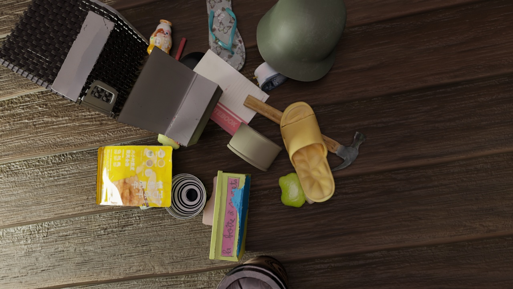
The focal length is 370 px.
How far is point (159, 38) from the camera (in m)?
1.022
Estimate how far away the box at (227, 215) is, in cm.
95.8
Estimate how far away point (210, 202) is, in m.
1.015
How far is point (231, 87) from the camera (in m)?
1.006
